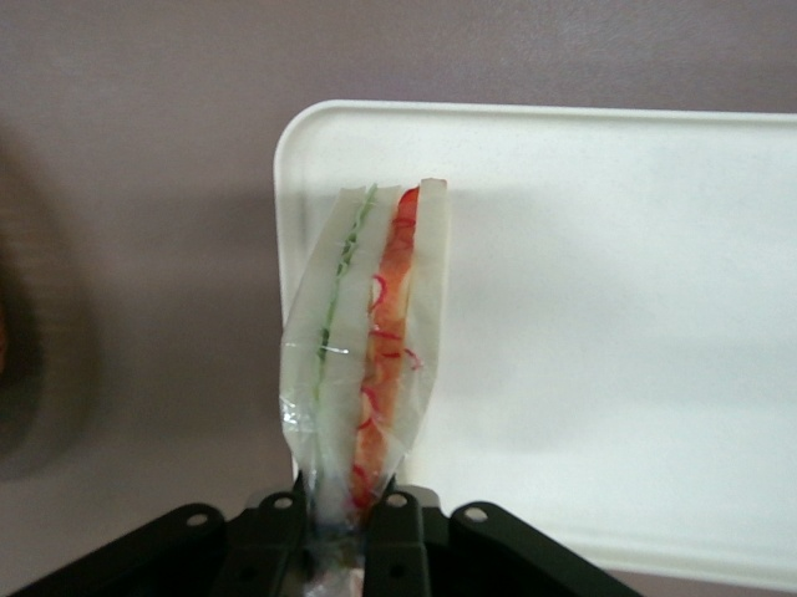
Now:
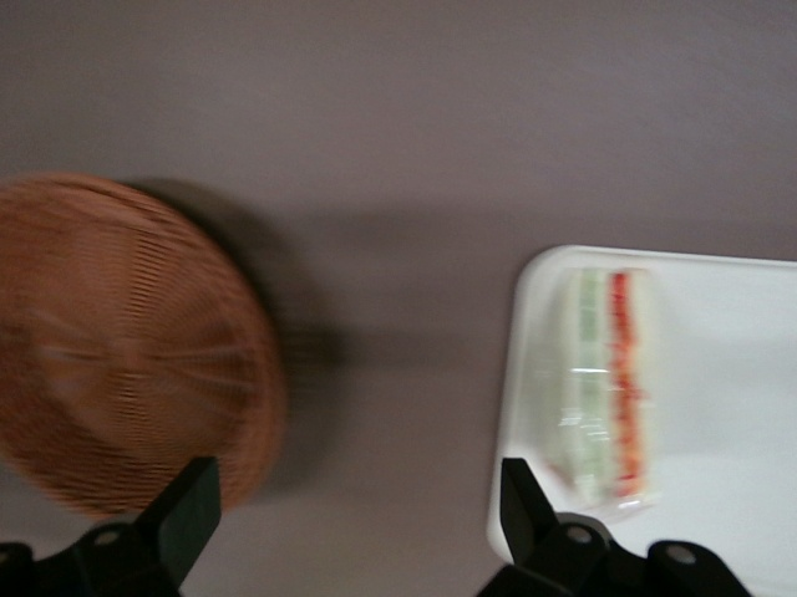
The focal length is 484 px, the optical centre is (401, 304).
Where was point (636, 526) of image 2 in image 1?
[459, 471]
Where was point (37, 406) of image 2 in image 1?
out of view
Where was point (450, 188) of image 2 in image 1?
[173, 32]
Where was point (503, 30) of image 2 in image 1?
out of view
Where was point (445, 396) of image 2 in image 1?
[217, 321]
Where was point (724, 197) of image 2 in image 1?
[516, 26]
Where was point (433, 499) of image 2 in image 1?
[228, 453]
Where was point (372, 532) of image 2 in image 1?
[167, 498]
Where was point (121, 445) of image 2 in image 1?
out of view
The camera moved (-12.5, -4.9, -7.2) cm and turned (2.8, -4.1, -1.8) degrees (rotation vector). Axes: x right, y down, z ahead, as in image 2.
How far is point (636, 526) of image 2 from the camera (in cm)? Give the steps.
Match in image 1: (459, 471)
Lens distortion: small
With the camera's turn undone = (459, 471) rotated by (-2.8, 4.1, 1.8) degrees = (490, 502)
Parallax in x = 490 - 636 = -146 px
Pixels from centre = 490 - 401 = 89 px
Depth = (focal length * move right - pixels from centre * move ahead) / parallax = (484 * (-12.5) - 89 * (-7.2)) / (-146) = (-6050 - (-640.8)) / (-146) = -5409.2 / (-146) = 37.0 cm
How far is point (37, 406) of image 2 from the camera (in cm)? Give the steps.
Match in image 1: out of view, so can't triangulate
Depth: about 42.8 cm
